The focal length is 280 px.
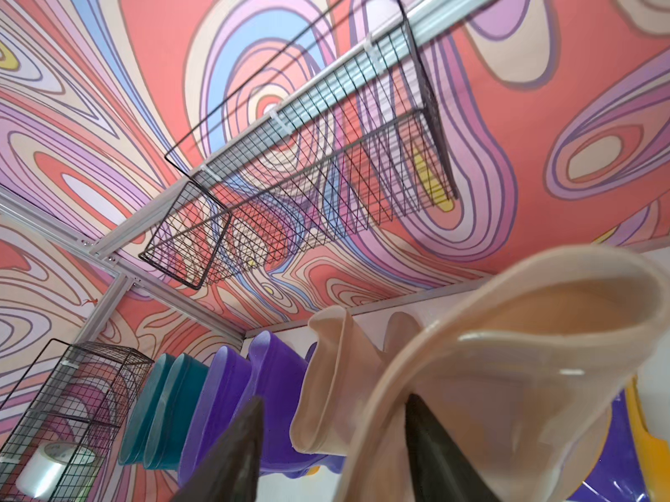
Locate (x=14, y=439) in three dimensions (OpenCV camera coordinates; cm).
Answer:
(-56.6, 31.2, 49.7)

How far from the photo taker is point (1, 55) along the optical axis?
1.304ft

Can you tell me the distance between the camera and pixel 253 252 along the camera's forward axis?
65.1 centimetres

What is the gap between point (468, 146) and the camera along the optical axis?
1.327 ft

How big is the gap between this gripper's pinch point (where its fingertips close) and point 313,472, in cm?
57.1

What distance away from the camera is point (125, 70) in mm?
391

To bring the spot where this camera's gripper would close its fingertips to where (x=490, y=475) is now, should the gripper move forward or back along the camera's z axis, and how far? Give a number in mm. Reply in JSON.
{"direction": "forward", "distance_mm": 18}

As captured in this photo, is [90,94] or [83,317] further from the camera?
[83,317]

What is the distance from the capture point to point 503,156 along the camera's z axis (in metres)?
0.407

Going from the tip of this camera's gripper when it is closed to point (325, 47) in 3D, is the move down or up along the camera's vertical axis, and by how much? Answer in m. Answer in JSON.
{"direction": "up", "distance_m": 0.281}

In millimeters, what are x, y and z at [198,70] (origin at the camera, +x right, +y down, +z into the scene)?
(-185, -228, 379)

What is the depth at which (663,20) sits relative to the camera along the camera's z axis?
0.282 meters

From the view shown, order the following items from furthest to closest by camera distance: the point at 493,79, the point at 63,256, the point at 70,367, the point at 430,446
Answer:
1. the point at 63,256
2. the point at 70,367
3. the point at 493,79
4. the point at 430,446

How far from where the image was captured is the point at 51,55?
1.276 feet

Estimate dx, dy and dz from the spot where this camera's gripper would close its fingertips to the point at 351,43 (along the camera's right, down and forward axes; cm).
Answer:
(1.8, -28.1, 23.9)

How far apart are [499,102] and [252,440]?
1.404 ft

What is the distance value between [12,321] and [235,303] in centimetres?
43.6

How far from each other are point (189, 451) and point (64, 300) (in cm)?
49.4

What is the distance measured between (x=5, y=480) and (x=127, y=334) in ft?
0.943

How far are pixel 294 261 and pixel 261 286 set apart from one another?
15.4 centimetres

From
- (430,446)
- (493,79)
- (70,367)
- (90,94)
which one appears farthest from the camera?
(70,367)

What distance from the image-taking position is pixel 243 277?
727 millimetres

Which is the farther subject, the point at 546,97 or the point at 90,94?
the point at 90,94

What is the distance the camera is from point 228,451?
68 millimetres

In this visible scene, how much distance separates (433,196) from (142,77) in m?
0.465

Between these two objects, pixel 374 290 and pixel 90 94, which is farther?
pixel 374 290

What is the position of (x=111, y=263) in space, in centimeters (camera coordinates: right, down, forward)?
(-55.0, 2.8, 69.4)
